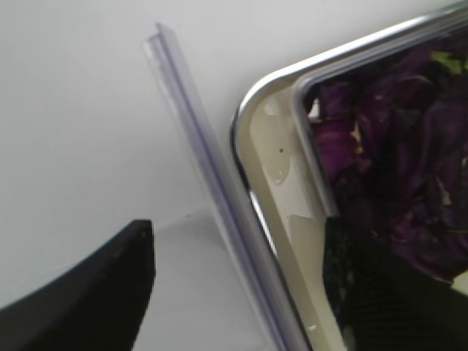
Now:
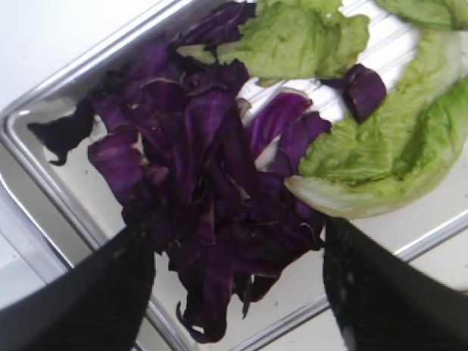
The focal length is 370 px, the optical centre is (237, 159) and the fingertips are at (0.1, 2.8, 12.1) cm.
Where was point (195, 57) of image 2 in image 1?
[443, 64]
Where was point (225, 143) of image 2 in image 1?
[454, 148]
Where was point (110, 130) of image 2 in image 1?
[329, 114]
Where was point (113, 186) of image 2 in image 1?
[325, 168]
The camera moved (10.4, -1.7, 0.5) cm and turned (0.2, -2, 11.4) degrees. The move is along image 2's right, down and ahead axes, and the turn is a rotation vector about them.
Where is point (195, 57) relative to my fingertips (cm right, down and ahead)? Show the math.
Match in image 1: (443, 64)
Lens distortion: small
Without the rotation = (443, 64) rotated by (-0.2, 2, -11.4) degrees = (437, 23)
Shift in x = 437 - 195 = 242 px
Pixels from centre = 437 - 237 = 200 px
Depth = (focal length × move right - pixels from centre × move ahead) / shift = (370 × 10.4 - 200 × 0.5) / 242 = (3848 - 100) / 242 = 3748 / 242 = 15.5 cm
Right of the camera = (x - centre x) × depth / focal length = (195 - 237) × 15.5 / 370 = -1.8 cm
Down from the camera = (y - centre y) × depth / focal length = (57 - 159) × 15.5 / 370 = -4.3 cm
From the fingertips = (right, down, depth) - fingertips = (-1.8, -4.3, 15.5) - (0.1, 2.8, 12.1) = (-1.9, -7.1, 3.4) cm
If I closed now, would that point be between the fingertips? no
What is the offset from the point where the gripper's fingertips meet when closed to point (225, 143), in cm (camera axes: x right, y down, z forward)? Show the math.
Match in image 1: (454, 148)
Lens distortion: small
Without the rotation = (454, 148) rotated by (-0.2, 2, -11.4) degrees = (465, 104)
Shift in x = 465 - 225 = 240 px
Pixels from centre = 465 - 237 = 228 px
Depth = (focal length × move right - pixels from centre × move ahead) / shift = (370 × 10.4 - 228 × 0.5) / 240 = (3848 - 114) / 240 = 3734 / 240 = 15.6 cm
Right of the camera = (x - centre x) × depth / focal length = (225 - 237) × 15.6 / 370 = -0.5 cm
Down from the camera = (y - centre y) × depth / focal length = (143 - 159) × 15.6 / 370 = -0.7 cm
From the fingertips = (right, down, depth) - fingertips = (-0.5, -0.7, 15.6) - (0.1, 2.8, 12.1) = (-0.6, -3.5, 3.5) cm
If I closed now, would that point be between the fingertips? no
